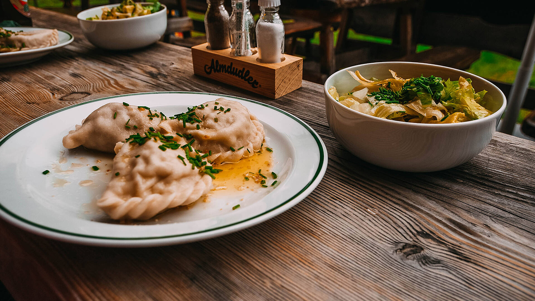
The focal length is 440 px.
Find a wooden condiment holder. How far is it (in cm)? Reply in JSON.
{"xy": [248, 70], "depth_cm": 55.8}
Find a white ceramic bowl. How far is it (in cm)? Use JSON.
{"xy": [409, 135], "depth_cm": 34.3}
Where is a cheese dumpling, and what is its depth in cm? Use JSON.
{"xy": [153, 177], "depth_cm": 33.2}
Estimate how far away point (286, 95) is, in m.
0.562
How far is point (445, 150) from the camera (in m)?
0.346
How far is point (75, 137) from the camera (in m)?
0.397
